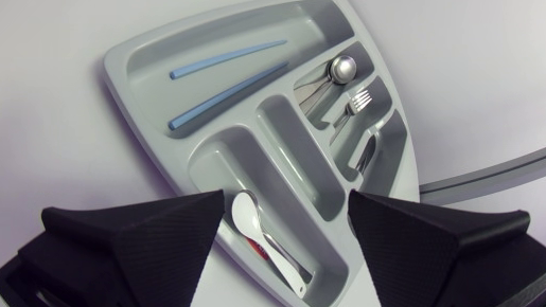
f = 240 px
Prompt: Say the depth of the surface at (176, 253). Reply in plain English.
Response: From the viewpoint of this photo, the surface at (176, 253) is 7.1 centimeters away.

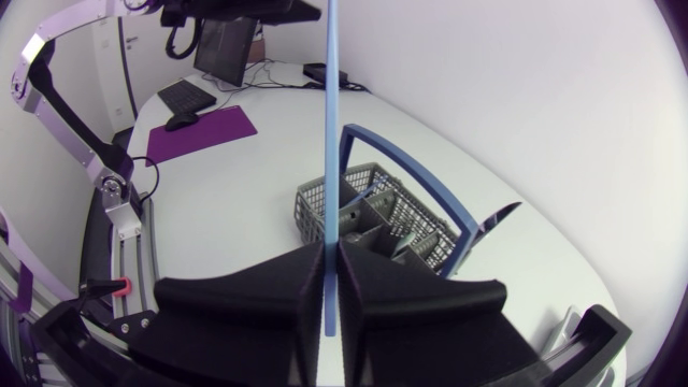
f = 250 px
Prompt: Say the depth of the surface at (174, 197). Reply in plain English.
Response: From the viewpoint of this photo, the surface at (174, 197) is 45.9 centimeters away.

